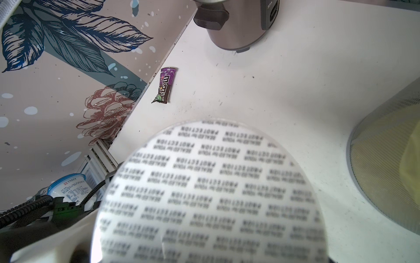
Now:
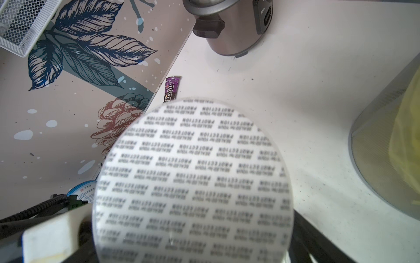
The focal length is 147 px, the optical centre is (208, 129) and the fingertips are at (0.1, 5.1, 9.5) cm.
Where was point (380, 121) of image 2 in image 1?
[386, 133]
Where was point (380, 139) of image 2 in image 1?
[383, 151]
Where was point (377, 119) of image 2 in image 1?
[383, 130]
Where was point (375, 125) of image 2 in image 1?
[380, 136]
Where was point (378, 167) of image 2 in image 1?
[375, 177]
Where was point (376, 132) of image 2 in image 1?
[381, 143]
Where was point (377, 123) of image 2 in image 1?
[382, 134]
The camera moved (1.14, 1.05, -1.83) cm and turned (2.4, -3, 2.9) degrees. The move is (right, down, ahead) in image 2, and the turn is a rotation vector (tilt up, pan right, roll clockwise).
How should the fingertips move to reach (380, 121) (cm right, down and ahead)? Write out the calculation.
Match in image 1: (386, 133)
Lens distortion: small
Without the rotation = (386, 133) rotated by (-2.4, 3, -2.9) degrees = (407, 130)
Shift in x = 407 - 380 = 27 px
Pixels from centre = 407 - 208 = 199 px
Depth = (focal length * move right - pixels from centre * move ahead) / shift = (147 * 1.14 - 199 * (-1.83)) / 27 = (167.58 - (-364.17)) / 27 = 531.75 / 27 = 19.7 cm
Right of the camera = (x - centre x) * depth / focal length = (380 - 208) * 19.7 / 147 = 23.1 cm
Down from the camera = (y - centre y) * depth / focal length = (121 - 129) * 19.7 / 147 = -1.1 cm
Offset = (right, down, depth) - fingertips = (23.1, -1.1, 19.7) - (0.1, 5.1, 9.5) = (23.0, -6.2, 10.2) cm
Between the fingers? no
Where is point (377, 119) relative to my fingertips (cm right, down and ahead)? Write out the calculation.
Match in image 1: (383, 130)
Lens distortion: small
Without the rotation = (383, 130) rotated by (-2.4, 3, -2.9) degrees = (403, 127)
Shift in x = 403 - 377 = 26 px
Pixels from centre = 403 - 208 = 195 px
Depth = (focal length * move right - pixels from centre * move ahead) / shift = (147 * 1.14 - 195 * (-1.83)) / 26 = (167.58 - (-356.85)) / 26 = 524.43 / 26 = 20.2 cm
Right of the camera = (x - centre x) * depth / focal length = (377 - 208) * 20.2 / 147 = 23.2 cm
Down from the camera = (y - centre y) * depth / focal length = (119 - 129) * 20.2 / 147 = -1.4 cm
Offset = (right, down, depth) - fingertips = (23.2, -1.4, 20.2) - (0.1, 5.1, 9.5) = (23.1, -6.5, 10.7) cm
Between the fingers? no
